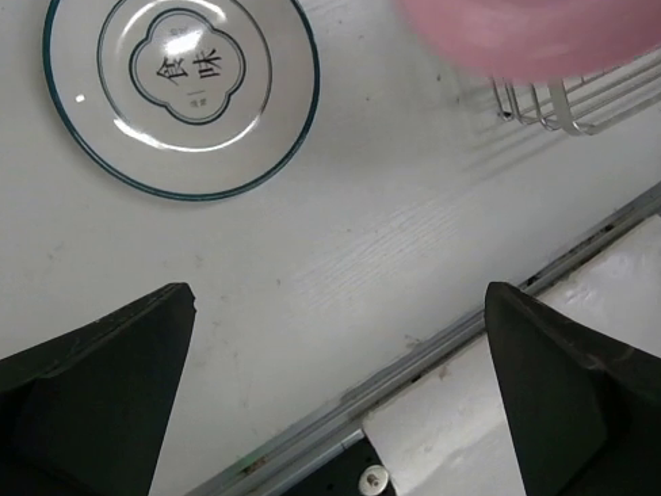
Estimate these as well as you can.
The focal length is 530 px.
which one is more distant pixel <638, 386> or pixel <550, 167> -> I think pixel <550, 167>.
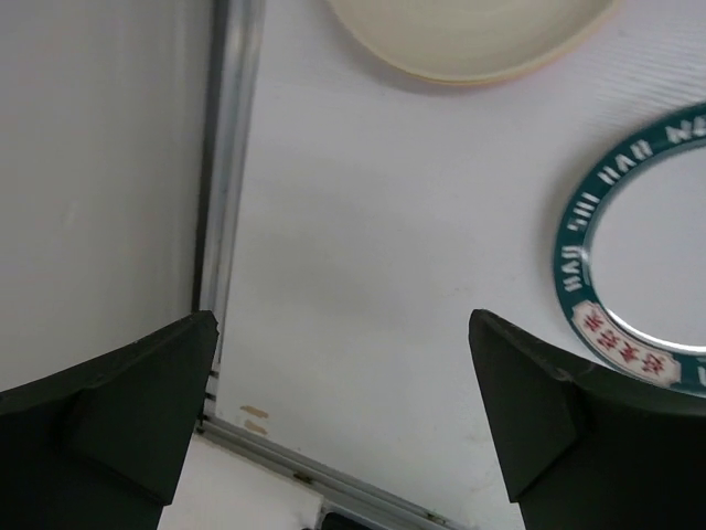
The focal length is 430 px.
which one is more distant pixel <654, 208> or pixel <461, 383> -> I think pixel <461, 383>.
